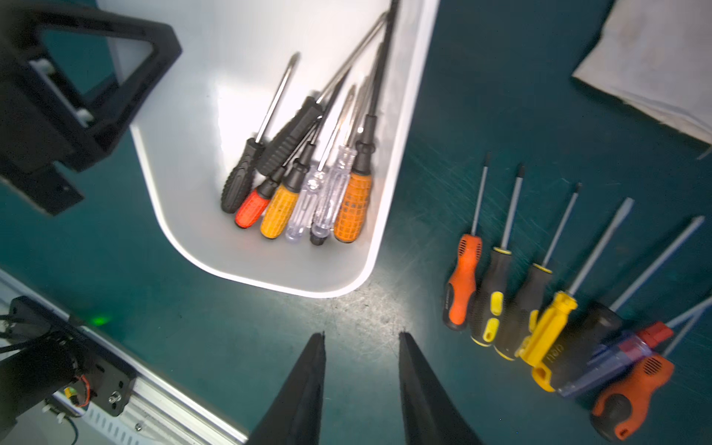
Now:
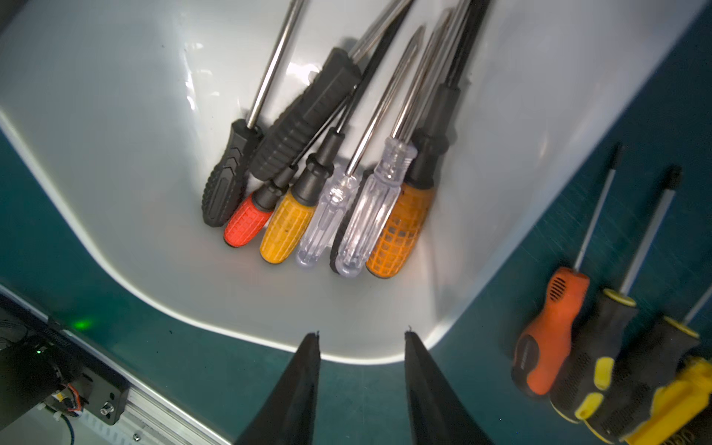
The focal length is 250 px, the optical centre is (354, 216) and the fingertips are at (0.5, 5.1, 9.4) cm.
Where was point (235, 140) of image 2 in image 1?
[248, 149]
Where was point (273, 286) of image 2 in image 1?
[269, 254]
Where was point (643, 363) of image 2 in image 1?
[522, 295]
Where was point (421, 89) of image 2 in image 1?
[357, 118]
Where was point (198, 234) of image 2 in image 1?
[216, 220]
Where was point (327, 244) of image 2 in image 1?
[306, 224]
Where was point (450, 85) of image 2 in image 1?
[371, 114]
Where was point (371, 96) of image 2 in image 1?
[330, 123]
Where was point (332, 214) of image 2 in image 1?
[309, 197]
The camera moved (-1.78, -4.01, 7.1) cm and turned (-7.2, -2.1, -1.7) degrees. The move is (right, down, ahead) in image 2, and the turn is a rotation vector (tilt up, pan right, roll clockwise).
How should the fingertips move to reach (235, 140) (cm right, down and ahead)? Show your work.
In image 1: (248, 149)
Lens distortion: small, but non-square pixels can throw off triangulation
Depth by eye: about 13.5 cm
Right of the camera: about -6.5 cm
Down from the camera: about -3.8 cm
Offset = (right, down, depth) - fingertips = (-6.5, -3.8, 13.5) - (0.5, 5.1, 9.4) = (-7.0, -8.9, 4.1) cm
Would the fingertips close on that exact spot? no
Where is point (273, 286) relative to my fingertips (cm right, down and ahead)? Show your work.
In image 1: (269, 254)
Lens distortion: small
With the camera's turn undone = (269, 254) rotated by (7.2, 2.1, 1.7) degrees = (279, 220)
Parallax in y = 220 - 286 = -66 px
Pixels from centre = 220 - 216 = 4 px
Depth = (focal length * move down - pixels from centre * move ahead) / parallax = (250 * (-4.01) - 4 * 7.1) / (-66) = (-1002.5 - 28.4) / (-66) = -1030.9 / (-66) = 15.6 cm
Right of the camera: about -5.0 cm
Down from the camera: about 4.1 cm
Offset = (right, down, depth) - fingertips = (-5.0, 4.1, 15.6) - (0.5, 5.1, 9.4) = (-5.5, -1.0, 6.2) cm
Would the fingertips close on that exact spot? no
